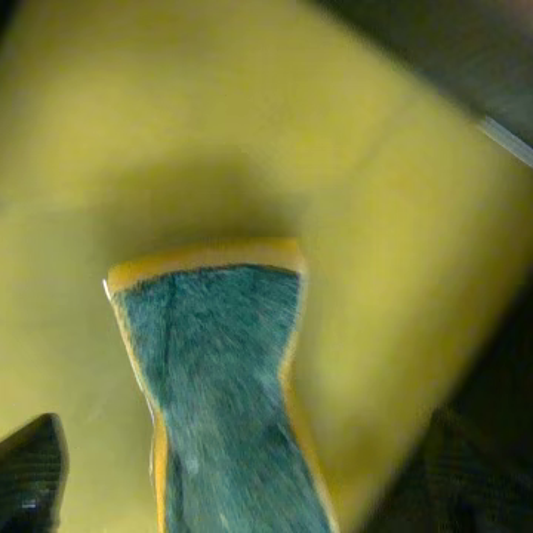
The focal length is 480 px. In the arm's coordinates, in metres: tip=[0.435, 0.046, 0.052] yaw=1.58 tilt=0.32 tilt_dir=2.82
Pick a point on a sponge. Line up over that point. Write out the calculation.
Sponge: pixel (205, 301)
Going straight down, the gripper lands at: (233, 374)
Gap right in the image ≈ -0.008 m
Gap up in the image ≈ 0.020 m
Image right, in the arm's axes = (cos(yaw), sin(yaw)) = (cos(1.58), sin(1.58)) = (-0.009, 1.000)
Image up, in the arm's axes = (-sin(yaw), cos(yaw)) = (-1.000, -0.009)
Move = gap right * image right + gap up * image up = -0.008 * (-0.009, 1.000) + 0.020 * (-1.000, -0.009) = (-0.020, -0.008) m
Goal = tip + move = (0.435, 0.046) + (-0.020, -0.008) = (0.415, 0.038) m
Length of the move = sqrt((-0.020)^2 + (-0.008)^2) = 0.022 m
Lined up before the move (within 0.02 m)? 0.022 >= 0.02, so no
